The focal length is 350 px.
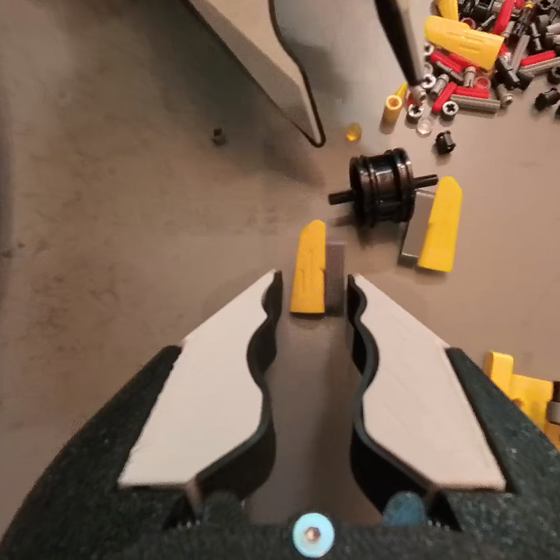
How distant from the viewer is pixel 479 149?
0.164 meters

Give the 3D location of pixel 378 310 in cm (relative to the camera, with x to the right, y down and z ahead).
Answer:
(3.2, 1.0, 10.5)

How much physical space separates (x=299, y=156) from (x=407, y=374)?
0.126m

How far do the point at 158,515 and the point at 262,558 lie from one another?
0.067 ft

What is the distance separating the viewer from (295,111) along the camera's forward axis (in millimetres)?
144

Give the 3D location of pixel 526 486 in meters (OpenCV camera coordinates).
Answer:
(0.044, 0.037, 0.054)

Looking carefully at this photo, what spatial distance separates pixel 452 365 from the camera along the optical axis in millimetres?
82

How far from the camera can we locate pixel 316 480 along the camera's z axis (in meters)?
0.139

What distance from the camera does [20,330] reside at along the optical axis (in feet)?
0.567

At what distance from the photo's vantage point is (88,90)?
19.9 centimetres

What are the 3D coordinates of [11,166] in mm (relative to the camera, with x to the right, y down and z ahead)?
(-125, -52, 193)

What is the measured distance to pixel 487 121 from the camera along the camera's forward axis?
167mm

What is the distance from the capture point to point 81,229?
181mm

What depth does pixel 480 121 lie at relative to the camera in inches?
6.59
